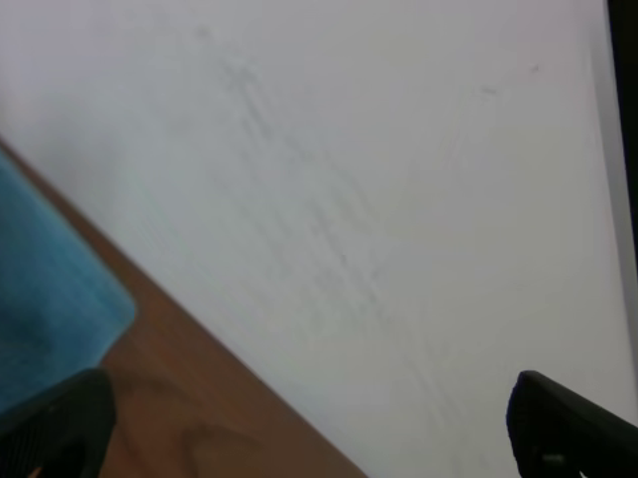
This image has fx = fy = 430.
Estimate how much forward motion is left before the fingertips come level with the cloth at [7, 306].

~7.3 cm

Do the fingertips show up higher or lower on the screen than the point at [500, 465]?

Higher

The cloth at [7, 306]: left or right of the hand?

Left

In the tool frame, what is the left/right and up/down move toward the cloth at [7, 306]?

Left by 12.1 cm, then down by 2.8 cm

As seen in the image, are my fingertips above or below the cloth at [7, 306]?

Below

